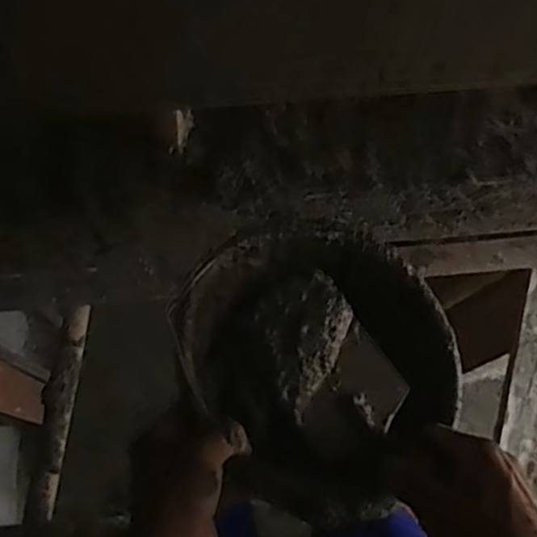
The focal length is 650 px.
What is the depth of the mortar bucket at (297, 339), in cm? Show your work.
Edges: (318, 226), (318, 526)
Actual span ≈ 26.7 cm
Span in pixels = 526 - 226 = 300 px
Distance = focal length · actual span / span in pixels = 650 · 26.7 / 300 = 57.9 cm
